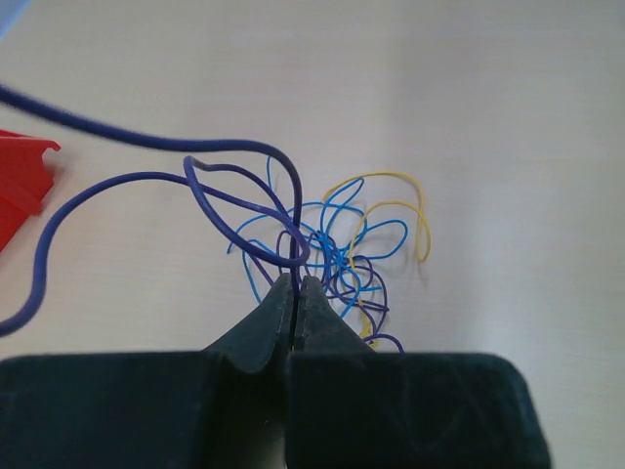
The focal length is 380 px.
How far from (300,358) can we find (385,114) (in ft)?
1.10

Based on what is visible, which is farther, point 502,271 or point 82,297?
point 82,297

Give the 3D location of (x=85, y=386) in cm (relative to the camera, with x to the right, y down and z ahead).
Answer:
(-2.0, 1.2, 3.2)

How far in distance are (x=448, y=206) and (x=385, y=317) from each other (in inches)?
3.94

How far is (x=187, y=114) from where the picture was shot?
36.8 cm

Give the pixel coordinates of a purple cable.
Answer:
(195,149)

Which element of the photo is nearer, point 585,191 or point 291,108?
point 585,191

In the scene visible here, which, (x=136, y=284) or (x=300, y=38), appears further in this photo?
(x=300, y=38)

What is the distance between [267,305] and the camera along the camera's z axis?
0.11m

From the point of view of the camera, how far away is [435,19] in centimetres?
39.1

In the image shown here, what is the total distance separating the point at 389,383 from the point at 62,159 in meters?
0.42

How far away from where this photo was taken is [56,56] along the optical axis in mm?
437

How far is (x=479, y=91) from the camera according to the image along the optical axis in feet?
1.11

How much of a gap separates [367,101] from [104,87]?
0.28 metres

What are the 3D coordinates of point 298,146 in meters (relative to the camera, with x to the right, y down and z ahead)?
(-0.015, -0.082, 0.334)

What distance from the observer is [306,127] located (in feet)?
1.12

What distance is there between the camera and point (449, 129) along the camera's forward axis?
0.32m

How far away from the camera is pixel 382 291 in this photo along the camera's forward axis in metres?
0.27
